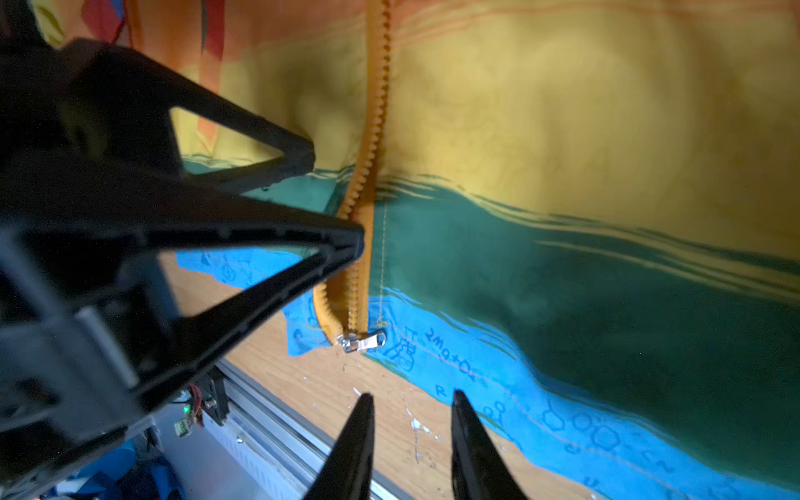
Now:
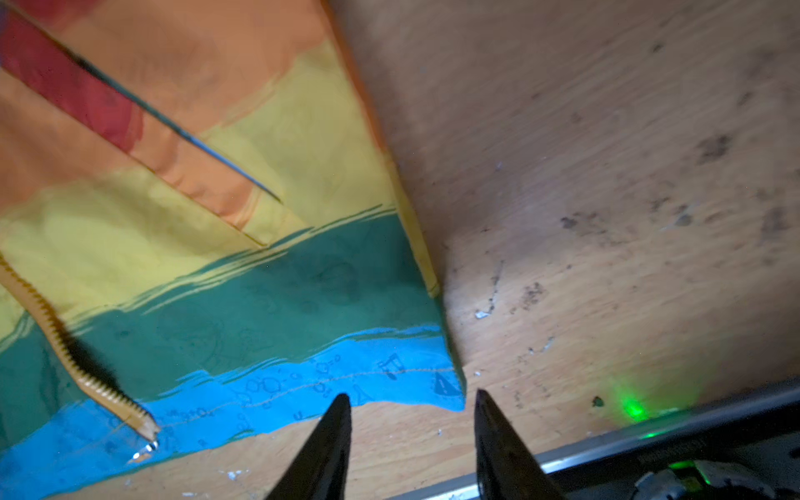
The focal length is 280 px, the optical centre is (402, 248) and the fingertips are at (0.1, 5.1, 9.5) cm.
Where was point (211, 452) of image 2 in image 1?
[414, 391]
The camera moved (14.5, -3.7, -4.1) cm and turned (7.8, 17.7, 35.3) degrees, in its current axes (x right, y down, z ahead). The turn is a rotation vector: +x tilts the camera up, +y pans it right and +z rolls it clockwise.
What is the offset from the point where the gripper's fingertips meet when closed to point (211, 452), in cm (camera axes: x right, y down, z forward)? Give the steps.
In image 1: (414, 391)
Lens distortion: small
With the camera's turn undone = (414, 391) rotated by (-7.8, -17.7, -35.3) degrees = (428, 428)
Parallax in x = 428 - 211 = 217 px
Pixels from centre = 428 - 402 = 26 px
Depth = (focal length × move right - pixels from centre × move ahead) / parallax = (280 × 14.5 - 26 × (-4.1)) / 217 = (4060 - (-106.6)) / 217 = 4166.6 / 217 = 19.2 cm
Right of the camera ≈ -13.1 cm
Down from the camera ≈ 13.1 cm
Offset = (right, down, depth) - fingertips = (-13.1, 13.1, 19.2) - (0.1, 5.1, 9.5) = (-13.2, 8.0, 9.7) cm
Is that point where the fingertips would close? no
